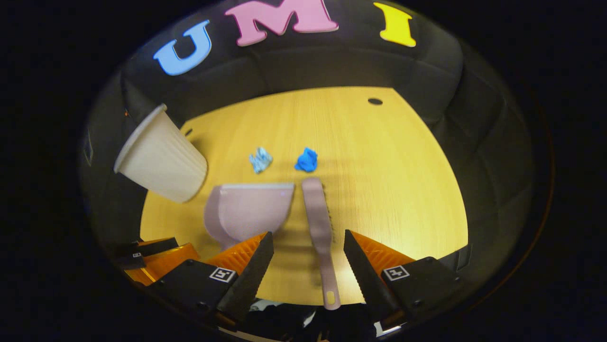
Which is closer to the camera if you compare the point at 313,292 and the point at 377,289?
the point at 377,289
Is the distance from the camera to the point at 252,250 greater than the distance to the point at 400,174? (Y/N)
N
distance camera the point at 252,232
28.4 cm
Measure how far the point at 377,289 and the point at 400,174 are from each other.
29.2 cm
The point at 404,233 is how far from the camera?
22.8 cm
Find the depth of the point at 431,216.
22.7 cm
